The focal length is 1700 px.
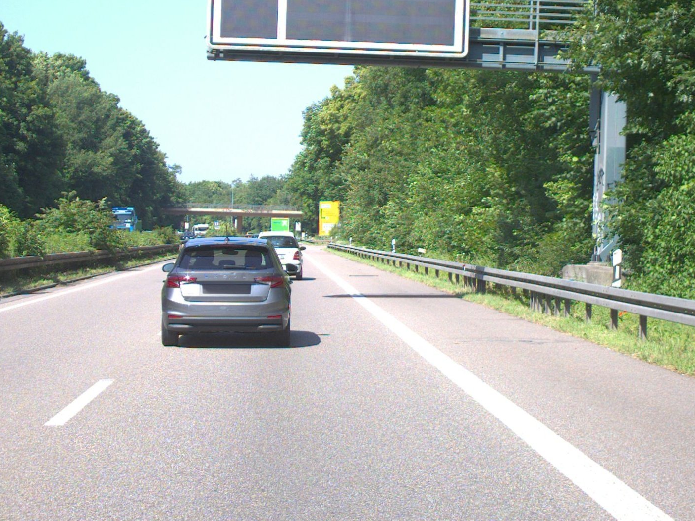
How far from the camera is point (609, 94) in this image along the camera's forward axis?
3815 centimetres

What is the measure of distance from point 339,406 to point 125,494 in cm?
500

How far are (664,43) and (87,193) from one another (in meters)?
40.3

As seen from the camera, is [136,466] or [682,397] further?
[682,397]

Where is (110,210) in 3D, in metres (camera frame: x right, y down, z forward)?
(-9.22, -1.95, 65.70)

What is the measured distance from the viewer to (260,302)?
68.5 ft

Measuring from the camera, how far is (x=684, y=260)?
29.7 m

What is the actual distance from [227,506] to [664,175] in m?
23.5

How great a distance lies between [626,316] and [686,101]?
253 inches

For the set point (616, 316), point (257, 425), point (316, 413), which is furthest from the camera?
point (616, 316)

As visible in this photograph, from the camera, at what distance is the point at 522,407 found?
580 inches

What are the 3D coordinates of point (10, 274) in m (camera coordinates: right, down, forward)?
(-8.43, 0.34, 42.24)

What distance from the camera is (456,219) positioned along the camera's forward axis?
62936 millimetres

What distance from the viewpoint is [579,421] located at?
1384cm

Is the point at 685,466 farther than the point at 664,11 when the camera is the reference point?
No

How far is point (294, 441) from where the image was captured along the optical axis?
1217 cm

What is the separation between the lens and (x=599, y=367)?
1929 centimetres

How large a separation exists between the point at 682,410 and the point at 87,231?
168ft

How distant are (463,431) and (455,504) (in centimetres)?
340

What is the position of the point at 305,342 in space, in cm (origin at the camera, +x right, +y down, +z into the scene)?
(-57, 110, 2287)

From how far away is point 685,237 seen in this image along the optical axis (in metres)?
29.0

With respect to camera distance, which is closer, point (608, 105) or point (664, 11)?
point (664, 11)

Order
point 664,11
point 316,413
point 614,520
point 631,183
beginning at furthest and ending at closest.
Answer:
point 631,183 → point 664,11 → point 316,413 → point 614,520
